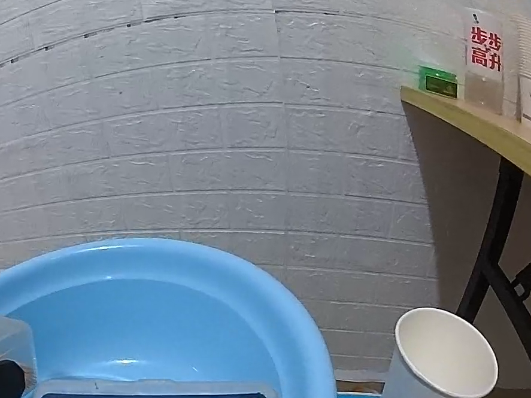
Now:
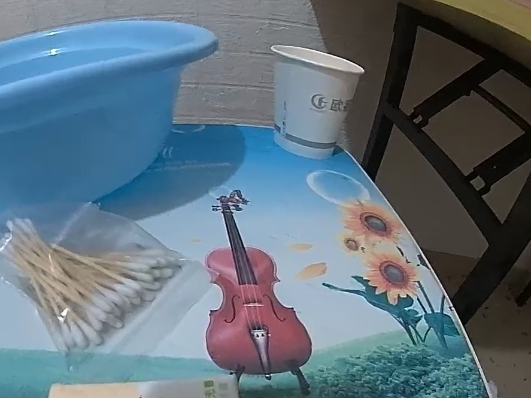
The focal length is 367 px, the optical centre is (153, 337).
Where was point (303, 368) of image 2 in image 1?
out of view
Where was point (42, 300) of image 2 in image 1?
out of view
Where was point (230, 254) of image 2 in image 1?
out of view
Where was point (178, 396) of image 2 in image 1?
out of view
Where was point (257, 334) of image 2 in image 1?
out of view
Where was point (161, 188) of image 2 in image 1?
out of view
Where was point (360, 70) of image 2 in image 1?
[494, 378]
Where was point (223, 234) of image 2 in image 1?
out of view
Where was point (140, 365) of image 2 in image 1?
out of view
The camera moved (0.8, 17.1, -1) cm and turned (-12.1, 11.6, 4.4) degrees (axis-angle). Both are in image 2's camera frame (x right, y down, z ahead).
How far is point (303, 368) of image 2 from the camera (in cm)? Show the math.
In image 1: out of view, so can't triangulate
Estimated depth ≈ 14.3 cm
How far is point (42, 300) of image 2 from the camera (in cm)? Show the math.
In image 1: out of view, so can't triangulate
Estimated depth ≈ 15.6 cm
